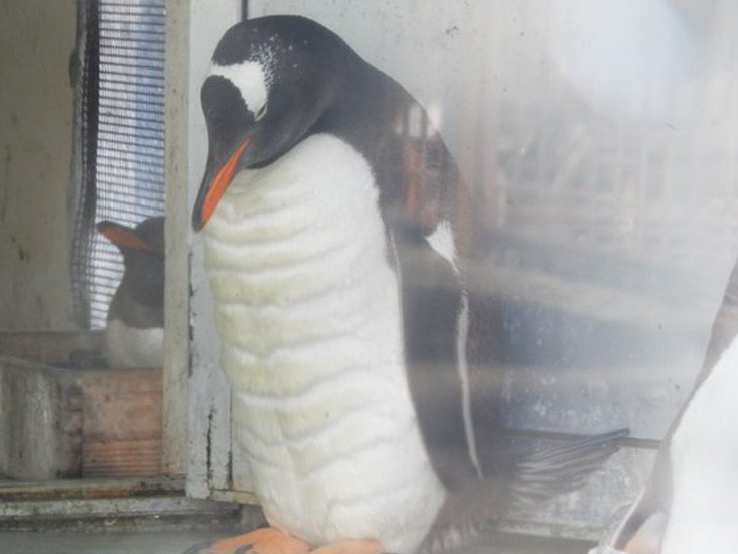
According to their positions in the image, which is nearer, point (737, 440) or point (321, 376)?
point (737, 440)

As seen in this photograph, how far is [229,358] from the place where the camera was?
4359mm

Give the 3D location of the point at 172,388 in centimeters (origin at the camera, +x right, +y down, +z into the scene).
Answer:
(-32, 18, 526)

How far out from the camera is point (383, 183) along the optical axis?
418 centimetres

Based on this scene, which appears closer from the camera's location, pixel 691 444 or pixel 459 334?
pixel 691 444

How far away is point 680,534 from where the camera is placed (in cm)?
282

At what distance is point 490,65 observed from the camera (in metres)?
4.68

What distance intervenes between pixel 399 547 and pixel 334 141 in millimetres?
558

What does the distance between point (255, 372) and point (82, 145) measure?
280 centimetres

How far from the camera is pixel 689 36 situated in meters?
4.20

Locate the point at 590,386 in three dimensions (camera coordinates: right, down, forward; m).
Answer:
(0.32, 0.16, 4.62)

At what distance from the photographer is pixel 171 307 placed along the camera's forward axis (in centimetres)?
519

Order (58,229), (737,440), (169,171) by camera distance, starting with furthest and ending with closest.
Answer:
(58,229), (169,171), (737,440)

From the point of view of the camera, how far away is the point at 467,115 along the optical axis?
15.3ft

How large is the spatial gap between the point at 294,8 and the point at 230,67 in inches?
28.1

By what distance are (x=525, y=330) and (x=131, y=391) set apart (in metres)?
1.00

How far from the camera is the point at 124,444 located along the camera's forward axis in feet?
17.7

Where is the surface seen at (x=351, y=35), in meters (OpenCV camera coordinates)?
(-0.03, -0.36, 4.80)

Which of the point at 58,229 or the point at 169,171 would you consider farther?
the point at 58,229

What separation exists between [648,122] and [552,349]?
0.44 meters

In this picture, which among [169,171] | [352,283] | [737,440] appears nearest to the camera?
[737,440]

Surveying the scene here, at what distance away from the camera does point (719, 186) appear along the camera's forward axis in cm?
423

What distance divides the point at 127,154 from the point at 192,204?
1.63 metres
